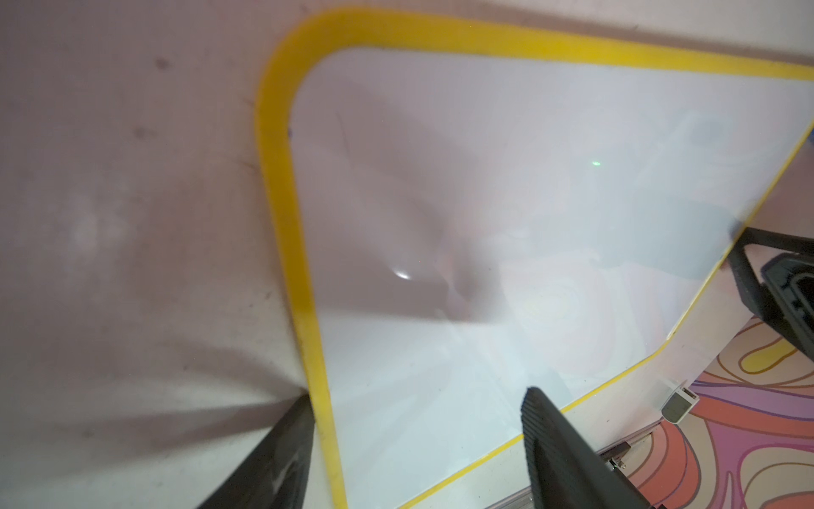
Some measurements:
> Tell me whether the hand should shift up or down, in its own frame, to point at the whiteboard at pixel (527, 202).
Up.
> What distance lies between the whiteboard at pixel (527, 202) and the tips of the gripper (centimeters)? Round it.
Approximately 7 centimeters.
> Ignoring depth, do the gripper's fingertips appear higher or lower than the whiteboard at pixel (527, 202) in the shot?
Lower.
